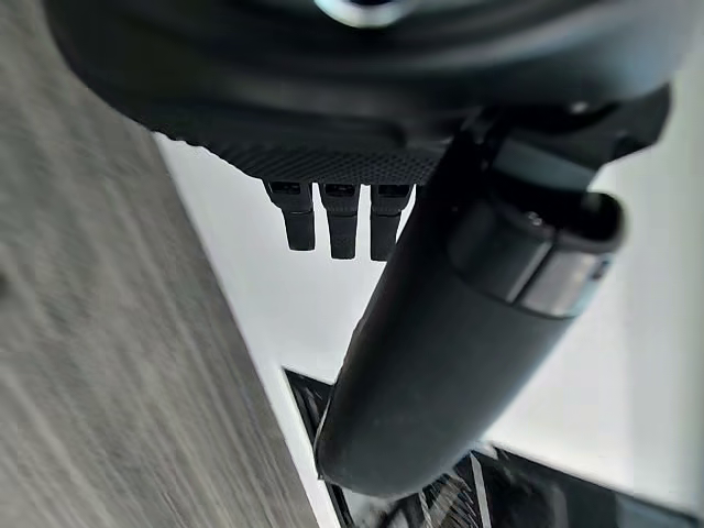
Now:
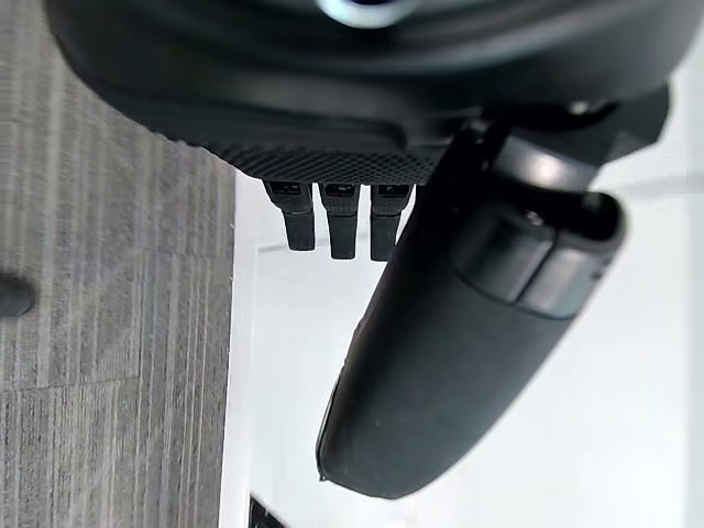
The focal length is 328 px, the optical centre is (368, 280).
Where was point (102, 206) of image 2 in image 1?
[13, 155]
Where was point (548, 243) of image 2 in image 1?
on the gripper
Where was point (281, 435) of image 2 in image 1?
[284, 322]
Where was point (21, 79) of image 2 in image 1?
out of view
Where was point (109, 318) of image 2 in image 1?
[80, 266]
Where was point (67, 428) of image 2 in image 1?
[95, 368]
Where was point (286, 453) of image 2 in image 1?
[293, 335]
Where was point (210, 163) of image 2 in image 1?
hidden
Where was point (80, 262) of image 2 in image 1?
[23, 220]
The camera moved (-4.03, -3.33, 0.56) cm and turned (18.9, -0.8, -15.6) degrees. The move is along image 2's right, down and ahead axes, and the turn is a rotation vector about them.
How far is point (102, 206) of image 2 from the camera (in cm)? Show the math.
Same point in image 1: (13, 155)
Lens distortion: too large to triangulate
Estimated depth ~ 52.3 cm
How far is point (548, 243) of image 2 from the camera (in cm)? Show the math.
Same point in image 1: it moves with the camera, so can't triangulate
Estimated depth ~ 4.1 cm
